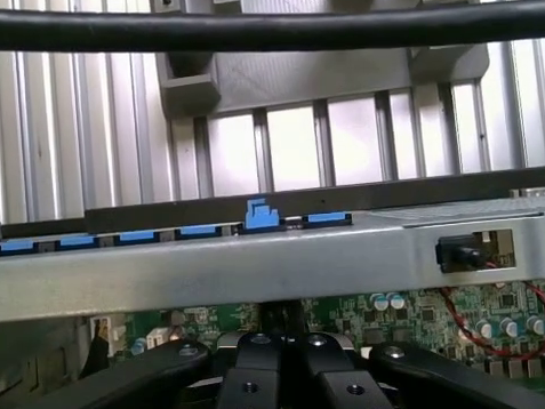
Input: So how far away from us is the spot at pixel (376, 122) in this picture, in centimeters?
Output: 29.1 centimeters.
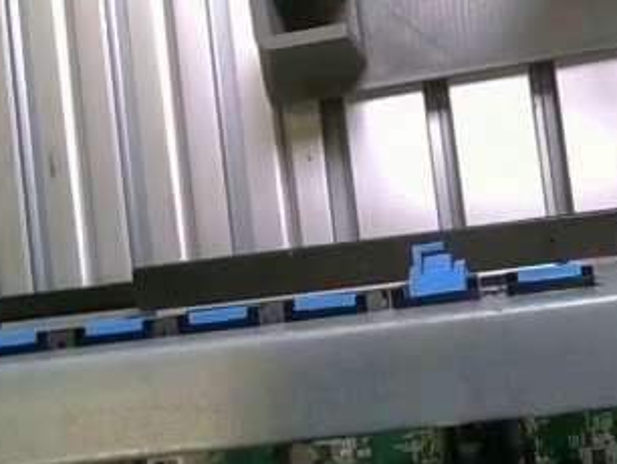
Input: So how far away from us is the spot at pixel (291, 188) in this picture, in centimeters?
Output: 30.0 centimeters.
